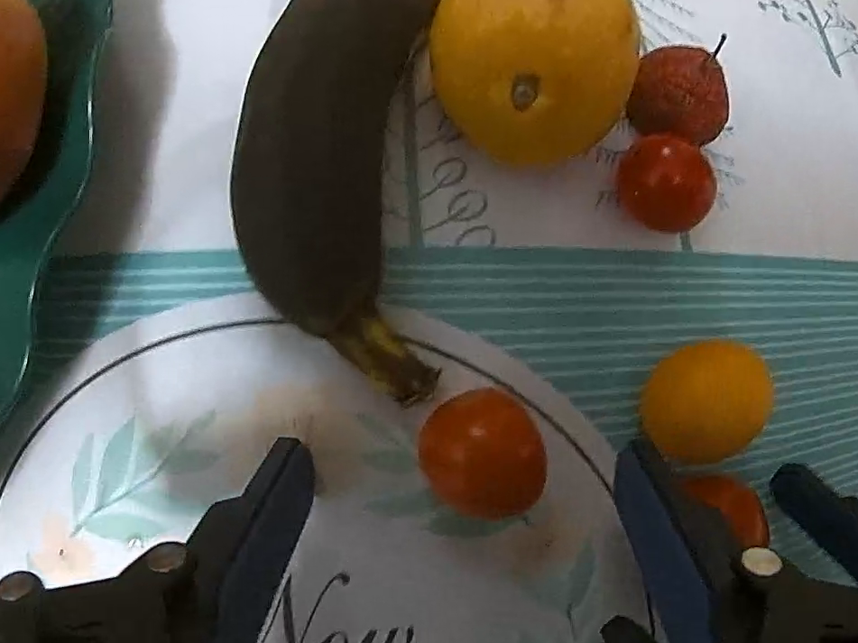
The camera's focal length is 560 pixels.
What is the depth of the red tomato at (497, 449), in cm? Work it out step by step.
Actual span: about 2.5 cm
Opposite edges: (431, 486), (536, 428)
Span in the image = sqrt((536 - 431)^2 + (486 - 428)^2) = 120 px
Distance from the camera = focal length * actual span / span in the image = 560 * 2.5 / 120 = 11.7 cm
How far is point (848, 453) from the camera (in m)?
0.161
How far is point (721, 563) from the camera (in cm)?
7.2
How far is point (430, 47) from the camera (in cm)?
12.1
